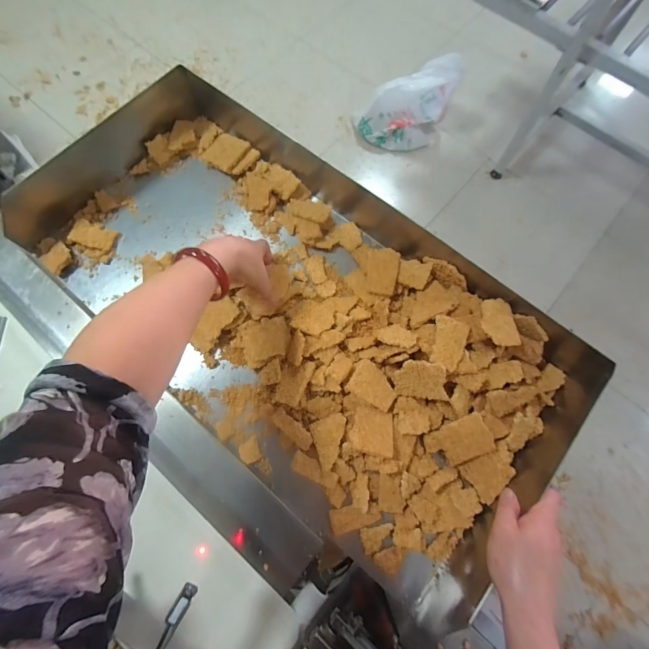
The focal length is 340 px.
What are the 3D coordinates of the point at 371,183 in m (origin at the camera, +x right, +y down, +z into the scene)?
(0.212, -0.623, 1.504)

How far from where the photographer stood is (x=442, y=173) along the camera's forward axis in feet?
4.888

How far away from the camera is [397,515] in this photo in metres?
0.440

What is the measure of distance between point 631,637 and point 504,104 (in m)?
2.019

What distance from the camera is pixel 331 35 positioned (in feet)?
5.804

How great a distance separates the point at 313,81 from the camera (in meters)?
1.677

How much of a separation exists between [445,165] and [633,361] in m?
1.129

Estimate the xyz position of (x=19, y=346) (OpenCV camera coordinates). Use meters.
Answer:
(-0.466, 0.034, 0.520)

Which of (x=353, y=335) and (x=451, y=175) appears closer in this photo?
(x=353, y=335)

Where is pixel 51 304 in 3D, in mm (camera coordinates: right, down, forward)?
(-439, -32, 548)

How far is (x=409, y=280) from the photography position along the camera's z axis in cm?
52.3

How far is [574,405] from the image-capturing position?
0.465m

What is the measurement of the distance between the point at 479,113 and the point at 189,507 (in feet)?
6.154

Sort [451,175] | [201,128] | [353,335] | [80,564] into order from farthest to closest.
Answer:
[451,175], [201,128], [353,335], [80,564]

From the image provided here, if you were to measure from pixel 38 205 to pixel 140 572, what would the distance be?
0.566 metres

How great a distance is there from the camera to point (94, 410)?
23.1 centimetres

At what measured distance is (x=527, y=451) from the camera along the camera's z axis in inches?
17.95

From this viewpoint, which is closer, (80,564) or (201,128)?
(80,564)

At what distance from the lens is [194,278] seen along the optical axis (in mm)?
346

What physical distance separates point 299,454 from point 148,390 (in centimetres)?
24.7

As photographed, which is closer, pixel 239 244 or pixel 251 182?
pixel 239 244

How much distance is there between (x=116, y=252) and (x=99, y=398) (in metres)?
0.431

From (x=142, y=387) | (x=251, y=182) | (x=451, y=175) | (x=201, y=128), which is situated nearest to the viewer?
(x=142, y=387)
